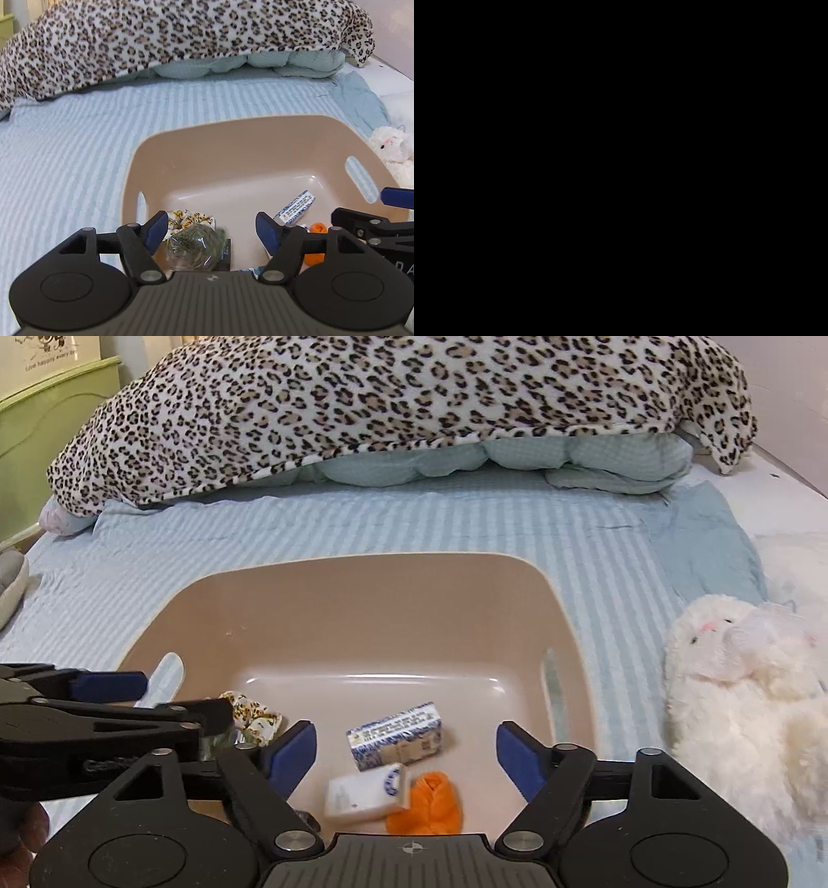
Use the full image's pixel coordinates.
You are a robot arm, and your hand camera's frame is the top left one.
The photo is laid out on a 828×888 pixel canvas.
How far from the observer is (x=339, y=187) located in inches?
11.06

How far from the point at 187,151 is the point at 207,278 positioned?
0.733ft

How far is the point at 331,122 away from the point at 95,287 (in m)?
0.324

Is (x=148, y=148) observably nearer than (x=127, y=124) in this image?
Yes

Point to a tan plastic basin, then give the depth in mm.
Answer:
[268, 140], 283 mm

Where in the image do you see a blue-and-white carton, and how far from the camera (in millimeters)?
[296,206], 244 millimeters

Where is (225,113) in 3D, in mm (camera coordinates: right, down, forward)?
(42, -125, 468)

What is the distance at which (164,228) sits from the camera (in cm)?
13.6

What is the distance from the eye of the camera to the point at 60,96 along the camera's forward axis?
537 millimetres

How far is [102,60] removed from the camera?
0.488 m

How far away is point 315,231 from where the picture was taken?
23.5 cm

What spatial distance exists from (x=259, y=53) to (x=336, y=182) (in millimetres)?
466

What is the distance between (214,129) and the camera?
0.852ft

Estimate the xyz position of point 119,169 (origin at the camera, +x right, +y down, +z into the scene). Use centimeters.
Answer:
(-15.4, 0.2, 34.7)

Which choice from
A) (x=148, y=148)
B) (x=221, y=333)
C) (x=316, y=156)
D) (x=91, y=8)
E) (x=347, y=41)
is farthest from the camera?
(x=347, y=41)

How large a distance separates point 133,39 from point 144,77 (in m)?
0.141

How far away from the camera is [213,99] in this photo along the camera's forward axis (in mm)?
512

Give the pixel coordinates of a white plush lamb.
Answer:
(393, 148)

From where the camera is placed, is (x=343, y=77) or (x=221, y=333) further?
(x=343, y=77)

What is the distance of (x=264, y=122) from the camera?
0.266 m

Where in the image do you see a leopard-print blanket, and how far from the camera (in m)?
[171, 31], 0.462 m

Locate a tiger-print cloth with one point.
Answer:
[190, 219]
